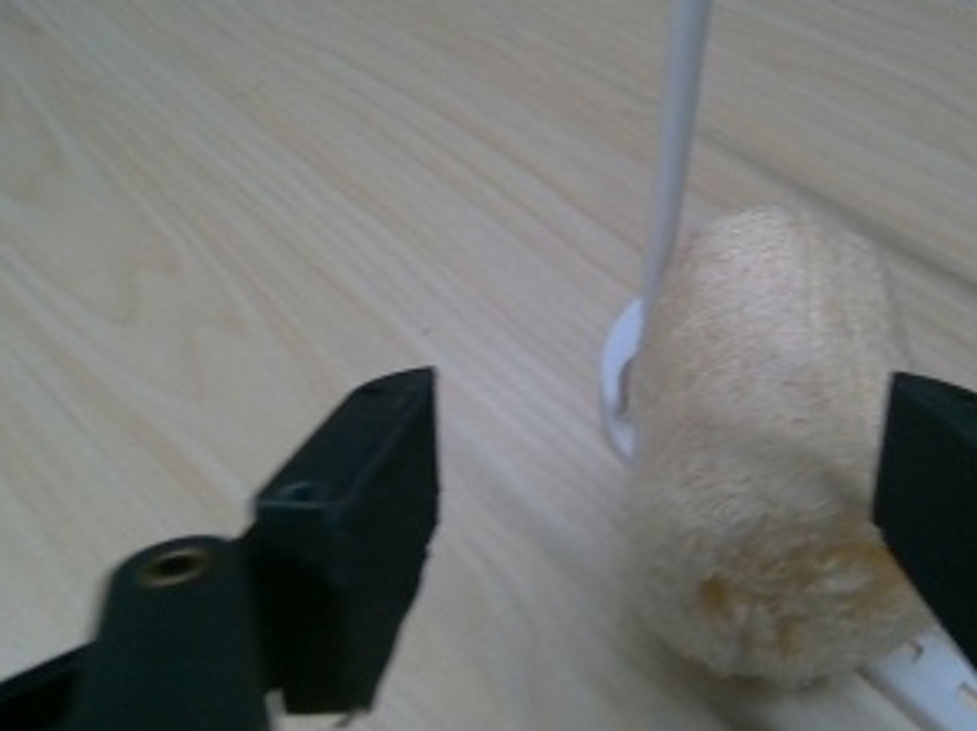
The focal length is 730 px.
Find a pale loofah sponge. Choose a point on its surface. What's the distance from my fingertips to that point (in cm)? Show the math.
Where the fingertips would meet: pixel (644, 404), depth: about 11.2 cm
Pale loofah sponge: pixel (775, 596), depth: about 13.5 cm
Forward = object depth - fingertip depth = 13.5 - 11.2 = 2.3 cm
Right of the fingertips: about 2.7 cm
Down from the fingertips: about 3.7 cm
Straight-line distance = sqrt(forward^2 + right^2 + down^2) = sqrt(2.3^2 + 2.7^2 + 3.7^2) = 5.1 cm
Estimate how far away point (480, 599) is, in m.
0.174
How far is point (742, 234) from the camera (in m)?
0.157
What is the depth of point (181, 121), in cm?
28.0
